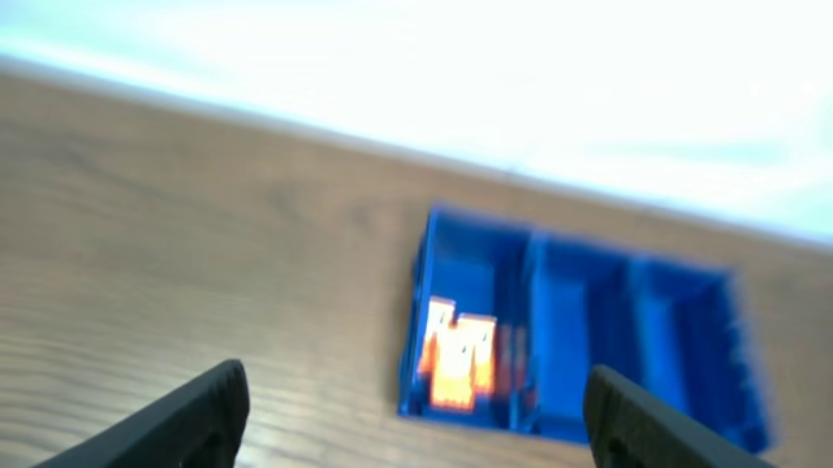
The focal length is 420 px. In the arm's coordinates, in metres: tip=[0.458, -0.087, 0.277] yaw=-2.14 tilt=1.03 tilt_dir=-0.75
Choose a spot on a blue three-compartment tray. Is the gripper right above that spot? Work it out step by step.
Blue three-compartment tray: at (629, 311)
Going straight down, the gripper lands at: (323, 452)
Gap right in the image ≈ 0.242 m
Gap up in the image ≈ 0.118 m
Image right, in the arm's axes = (cos(yaw), sin(yaw)) = (cos(-2.14), sin(-2.14)) = (-0.539, -0.842)
Image up, in the arm's axes = (-sin(yaw), cos(yaw)) = (0.842, -0.539)
Move = gap right · image right + gap up · image up = 0.242 · (-0.539, -0.842) + 0.118 · (0.842, -0.539) = (-0.031, -0.267) m
New position = tip + move = (0.458, -0.087) + (-0.031, -0.267) = (0.427, -0.354) m
Length of the move = √((-0.031)² + (-0.267)²) = 0.269 m
Lined up (within 0.02 m)? 0.269 ≥ 0.02, so no
